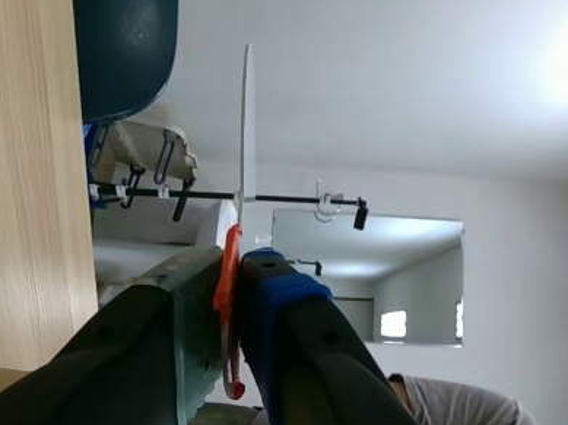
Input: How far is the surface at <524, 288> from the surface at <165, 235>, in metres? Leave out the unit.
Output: 1.64
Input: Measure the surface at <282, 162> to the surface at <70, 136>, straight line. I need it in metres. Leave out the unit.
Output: 2.19
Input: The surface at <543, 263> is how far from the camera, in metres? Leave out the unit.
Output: 2.60
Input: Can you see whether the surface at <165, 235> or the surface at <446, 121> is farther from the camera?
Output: surface at <165, 235>
